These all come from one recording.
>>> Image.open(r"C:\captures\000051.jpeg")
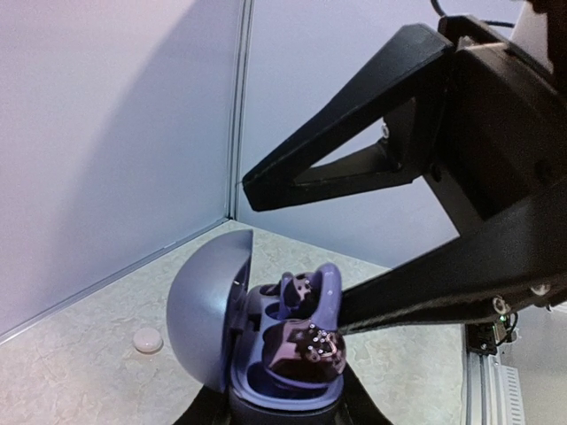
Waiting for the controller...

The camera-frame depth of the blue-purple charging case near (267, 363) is 2.3 in.
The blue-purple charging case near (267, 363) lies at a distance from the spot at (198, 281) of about 1.0 in.
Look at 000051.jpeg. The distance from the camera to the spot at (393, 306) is 2.4 in.
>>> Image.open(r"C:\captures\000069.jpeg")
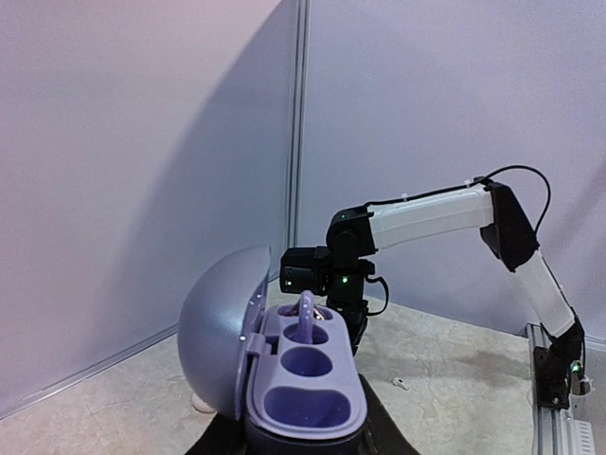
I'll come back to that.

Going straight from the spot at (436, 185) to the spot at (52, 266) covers 32.7 in.
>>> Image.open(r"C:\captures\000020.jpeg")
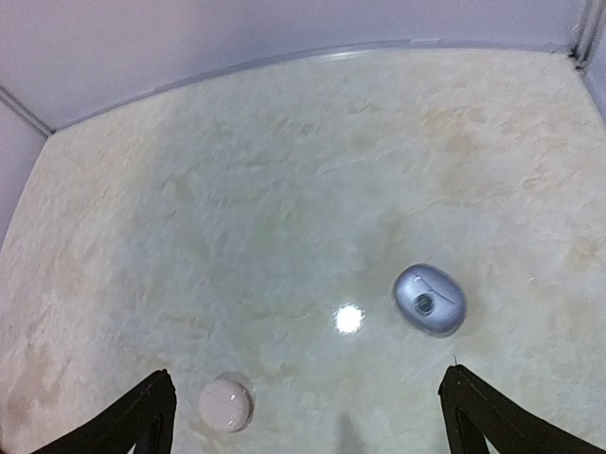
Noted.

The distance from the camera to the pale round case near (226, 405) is 10.4 in.
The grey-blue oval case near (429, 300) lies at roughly 9.2 in from the camera.
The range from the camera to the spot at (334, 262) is 11.7 in.
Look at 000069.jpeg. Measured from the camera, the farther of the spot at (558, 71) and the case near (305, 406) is the spot at (558, 71).
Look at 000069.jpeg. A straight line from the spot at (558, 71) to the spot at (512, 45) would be 5.0 in long.
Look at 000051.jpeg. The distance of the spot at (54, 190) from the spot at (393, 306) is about 23.2 in.
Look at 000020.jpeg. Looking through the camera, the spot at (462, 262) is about 10.4 in away.
